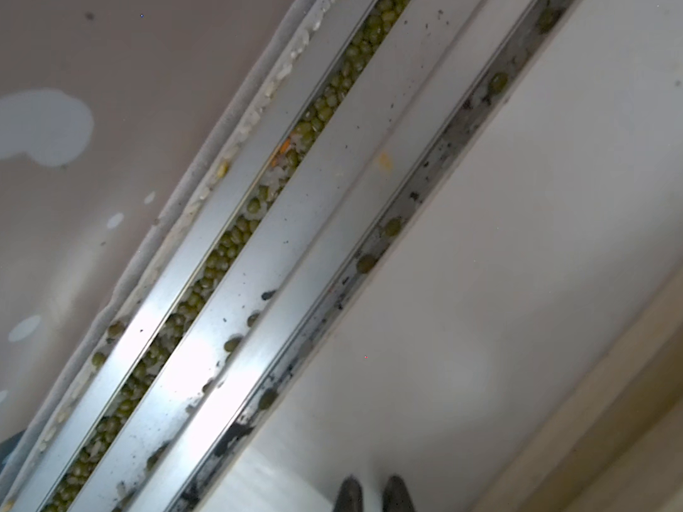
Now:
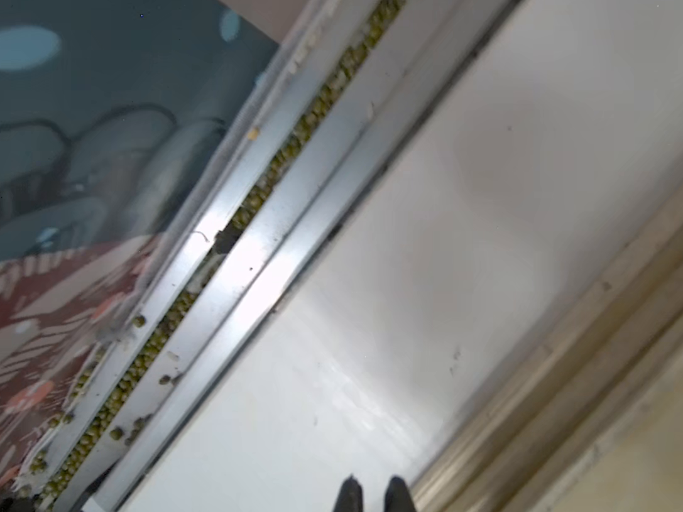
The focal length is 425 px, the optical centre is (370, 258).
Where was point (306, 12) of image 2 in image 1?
[49, 398]
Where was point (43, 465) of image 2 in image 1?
out of view
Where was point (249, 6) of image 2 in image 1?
out of view
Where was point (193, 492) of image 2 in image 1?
out of view
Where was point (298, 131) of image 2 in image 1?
[58, 496]
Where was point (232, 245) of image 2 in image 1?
out of view
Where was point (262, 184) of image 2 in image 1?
out of view
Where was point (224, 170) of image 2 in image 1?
out of view
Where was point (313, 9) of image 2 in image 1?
[57, 396]
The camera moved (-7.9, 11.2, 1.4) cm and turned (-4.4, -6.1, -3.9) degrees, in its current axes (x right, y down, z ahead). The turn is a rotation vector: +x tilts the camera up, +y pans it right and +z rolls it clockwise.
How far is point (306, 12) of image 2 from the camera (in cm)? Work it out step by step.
In image 1: (49, 398)
Lens distortion: small, but non-square pixels can throw off triangulation
Estimated depth ≈ 15.5 cm
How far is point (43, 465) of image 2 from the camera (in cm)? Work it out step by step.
In image 1: out of view, so can't triangulate
Estimated depth ≈ 22.0 cm
